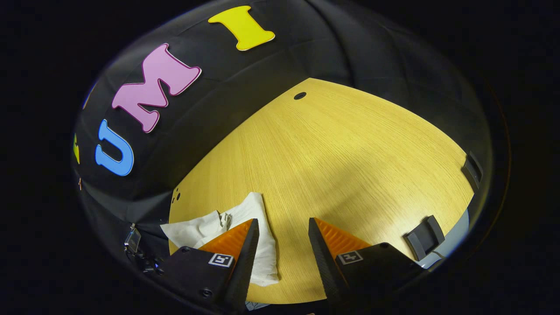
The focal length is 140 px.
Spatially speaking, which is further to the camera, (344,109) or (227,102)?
(227,102)

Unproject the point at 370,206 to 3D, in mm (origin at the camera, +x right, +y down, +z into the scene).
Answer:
(148, 85, 186)

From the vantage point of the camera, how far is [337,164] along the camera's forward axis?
27.2cm

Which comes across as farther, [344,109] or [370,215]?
[344,109]

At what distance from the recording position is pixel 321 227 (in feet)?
0.397

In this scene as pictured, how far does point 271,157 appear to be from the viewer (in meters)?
0.396

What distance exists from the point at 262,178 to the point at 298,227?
0.176 meters

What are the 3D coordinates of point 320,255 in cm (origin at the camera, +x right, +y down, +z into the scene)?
(3.0, 8.3, 8.2)

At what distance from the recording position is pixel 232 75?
0.440m

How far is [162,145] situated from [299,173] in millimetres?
632

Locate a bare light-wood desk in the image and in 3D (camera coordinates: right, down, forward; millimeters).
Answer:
[350,166], at (136, 12, 252)

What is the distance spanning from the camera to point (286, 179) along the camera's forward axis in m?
0.321

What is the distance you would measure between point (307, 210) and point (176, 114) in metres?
0.611

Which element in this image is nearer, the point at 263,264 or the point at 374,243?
the point at 374,243

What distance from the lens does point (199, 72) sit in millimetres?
359

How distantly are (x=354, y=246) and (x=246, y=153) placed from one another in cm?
44.6

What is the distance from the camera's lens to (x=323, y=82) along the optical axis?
495 mm

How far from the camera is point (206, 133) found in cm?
57.4
